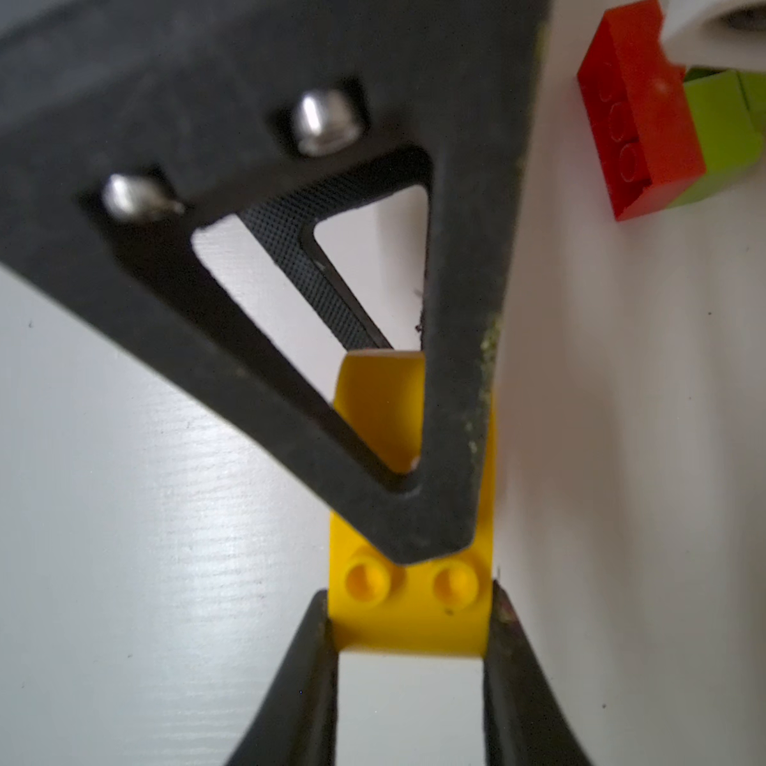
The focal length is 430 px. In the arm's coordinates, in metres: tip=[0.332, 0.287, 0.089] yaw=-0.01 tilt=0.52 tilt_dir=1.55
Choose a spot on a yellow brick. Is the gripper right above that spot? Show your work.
Yellow brick: pixel (410, 623)
Going straight down, the gripper lands at: (406, 623)
Gap right in the picture ~ 0.001 m
Gap up in the picture ~ 0.006 m
Picture right, in the arm's axes = (cos(yaw), sin(yaw)) = (cos(-0.01), sin(-0.01)) = (1.000, -0.010)
Picture up, in the arm's axes = (-sin(yaw), cos(yaw)) = (0.010, 1.000)
Move = gap right * picture right + gap up * picture up = 0.001 * (1.000, -0.010) + 0.006 * (0.010, 1.000) = (0.001, 0.006) m
Goal = tip + move = (0.332, 0.287) + (0.001, 0.006) = (0.333, 0.293) m
Length of the move = sqrt(0.001**2 + 0.006**2) = 0.006 m
Lined up (within 0.02 m)? 0.006 < 0.02, so yes
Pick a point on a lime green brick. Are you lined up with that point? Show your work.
Lime green brick: pixel (724, 133)
Going straight down, the gripper lands at: (406, 623)
Gap right in the picture ~ 0.115 m
Gap up in the picture ~ 0.136 m
Picture right, in the arm's axes = (cos(yaw), sin(yaw)) = (cos(-0.01), sin(-0.01)) = (1.000, -0.010)
Picture up, in the arm's axes = (-sin(yaw), cos(yaw)) = (0.010, 1.000)
Move = gap right * picture right + gap up * picture up = 0.115 * (1.000, -0.010) + 0.136 * (0.010, 1.000) = (0.116, 0.135) m
Goal = tip + move = (0.332, 0.287) + (0.116, 0.135) = (0.448, 0.422) m
Length of the move = sqrt(0.116**2 + 0.135**2) = 0.178 m
Lined up (within 0.02 m)? 0.178 >= 0.02, so no
